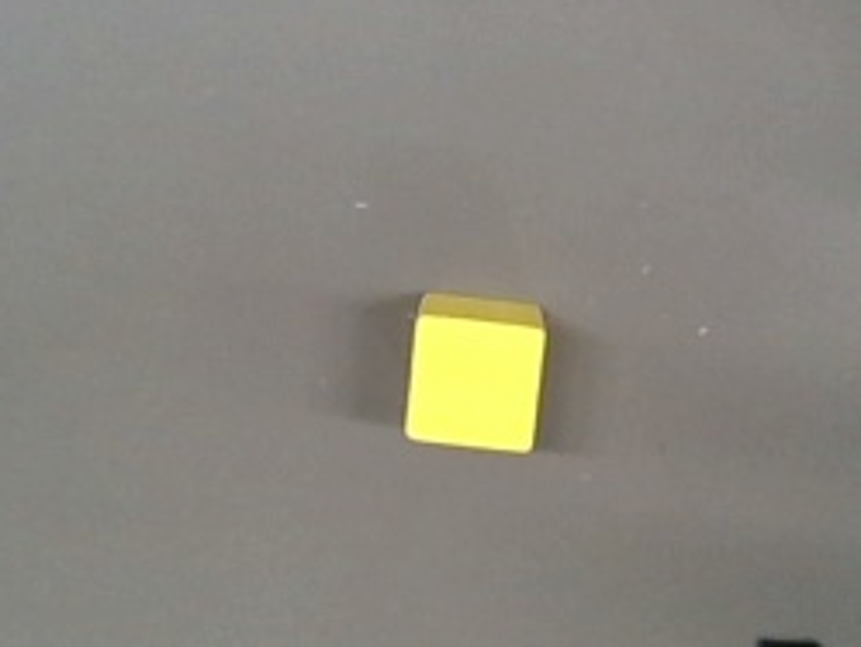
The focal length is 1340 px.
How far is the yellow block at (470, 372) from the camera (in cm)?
50.8
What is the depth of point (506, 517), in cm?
56.9
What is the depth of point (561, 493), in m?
0.57
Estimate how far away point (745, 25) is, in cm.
54.2
